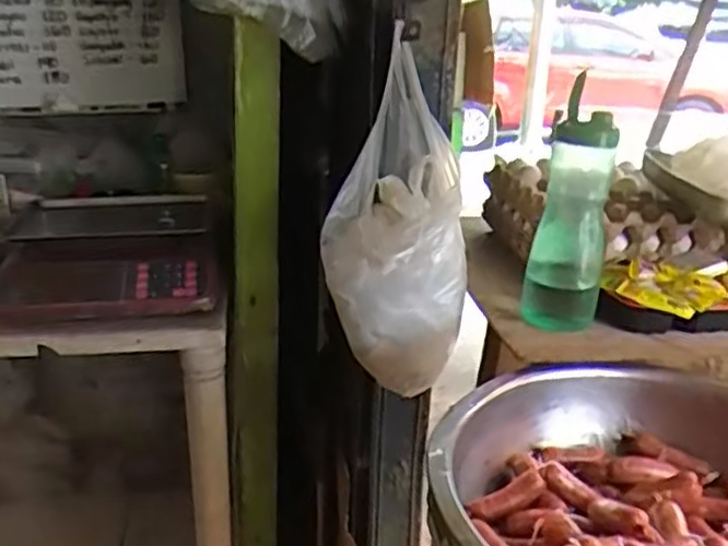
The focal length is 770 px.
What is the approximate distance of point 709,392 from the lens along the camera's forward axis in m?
0.842

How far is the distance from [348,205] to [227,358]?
0.377 metres

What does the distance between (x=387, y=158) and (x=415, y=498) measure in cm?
57.2

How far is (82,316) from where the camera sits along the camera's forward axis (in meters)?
1.034

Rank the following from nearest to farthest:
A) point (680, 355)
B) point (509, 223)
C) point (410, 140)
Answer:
1. point (680, 355)
2. point (410, 140)
3. point (509, 223)

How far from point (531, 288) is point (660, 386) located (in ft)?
0.600

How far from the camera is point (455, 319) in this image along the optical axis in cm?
94.9

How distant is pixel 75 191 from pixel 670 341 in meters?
1.013

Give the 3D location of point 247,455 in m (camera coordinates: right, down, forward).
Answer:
(-0.203, 0.320, 1.345)

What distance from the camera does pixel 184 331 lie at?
111.1 cm

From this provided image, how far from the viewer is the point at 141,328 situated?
3.538 feet

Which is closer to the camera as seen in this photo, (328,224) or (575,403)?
(575,403)

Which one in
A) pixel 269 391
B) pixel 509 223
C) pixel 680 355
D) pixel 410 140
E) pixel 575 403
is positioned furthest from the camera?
pixel 269 391

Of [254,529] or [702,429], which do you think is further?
[254,529]

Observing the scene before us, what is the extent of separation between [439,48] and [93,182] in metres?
0.678

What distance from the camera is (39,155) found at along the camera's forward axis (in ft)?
4.151

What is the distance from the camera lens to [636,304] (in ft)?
2.955

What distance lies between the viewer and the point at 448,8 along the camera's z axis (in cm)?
103.8

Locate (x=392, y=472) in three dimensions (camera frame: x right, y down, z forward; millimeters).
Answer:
(47, 324, 1250)

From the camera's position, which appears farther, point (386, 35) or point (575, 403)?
point (386, 35)

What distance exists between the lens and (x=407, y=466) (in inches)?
48.87

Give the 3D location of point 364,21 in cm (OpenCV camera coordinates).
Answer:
(0.1, -37.2, 113.8)

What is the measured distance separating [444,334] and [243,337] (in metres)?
0.401
